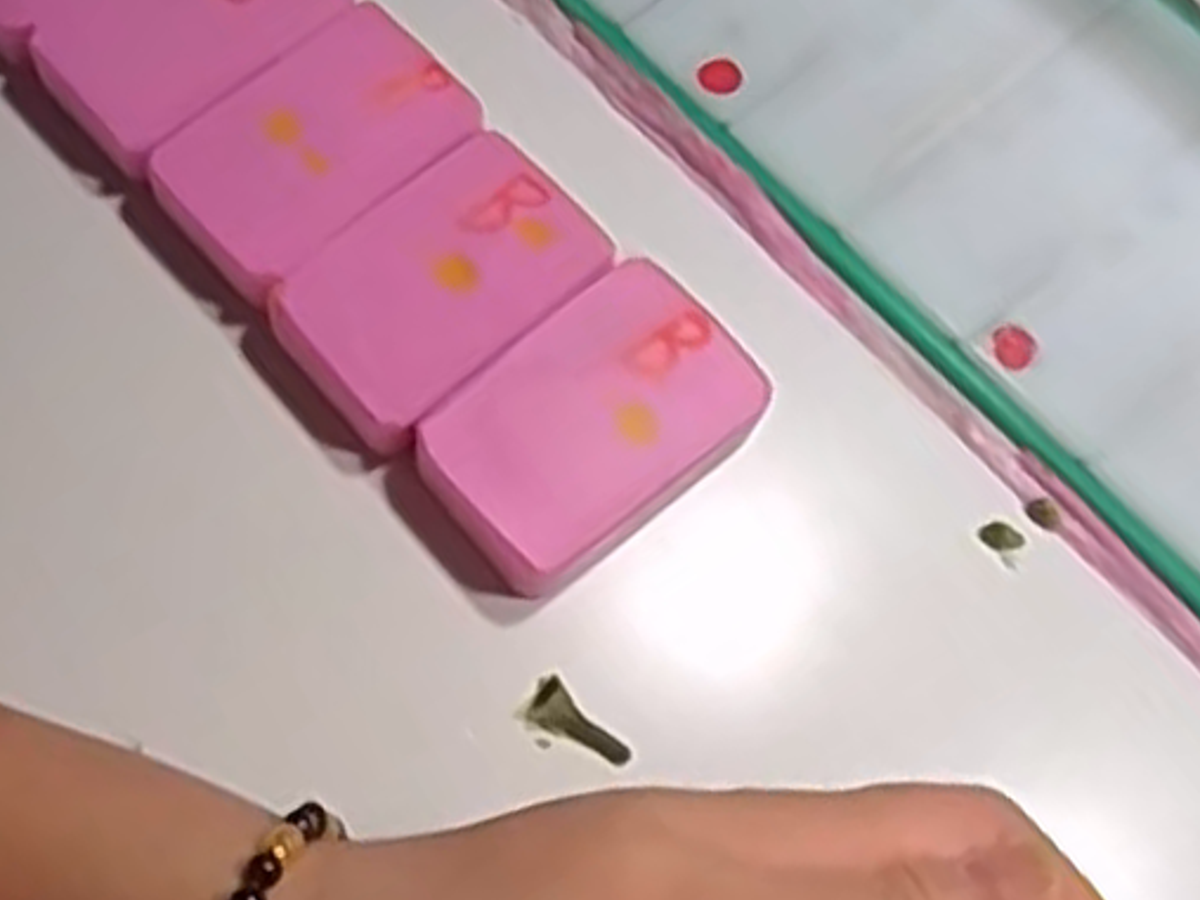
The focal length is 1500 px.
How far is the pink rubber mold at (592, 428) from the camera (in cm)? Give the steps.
Edge pixels: (463, 532), (718, 323)
Physical size ≈ 7.3 cm
Size in the image = √((718 − 463)² + (532 − 323)²) = 330 px
Distance from the camera = focal length × physical size / size in the image = 1500 × 7.3 / 330 = 33.2 cm
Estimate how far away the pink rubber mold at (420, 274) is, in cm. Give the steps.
Edge pixels: (315, 390), (552, 180)
Physical size ≈ 7.2 cm
Size in the image = √((552 − 315)² + (390 − 180)²) = 317 px
Distance from the camera = focal length × physical size / size in the image = 1500 × 7.2 / 317 = 34.1 cm
